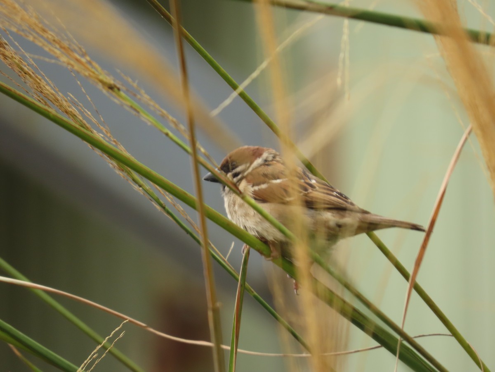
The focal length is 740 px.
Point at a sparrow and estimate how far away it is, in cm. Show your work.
Position in the image: (281, 201)
Endpoints: (210, 172), (423, 230)
Apparent size = √((423 − 210)² + (230 − 172)²) = 221 px
Actual size ≈ 12.5 cm
Depth = focal length × actual size ÷ apparent size = 740 × 12.5 ÷ 221 = 41.9 cm
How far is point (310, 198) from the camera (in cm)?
41.3
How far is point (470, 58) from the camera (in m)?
0.223
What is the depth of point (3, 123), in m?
0.619
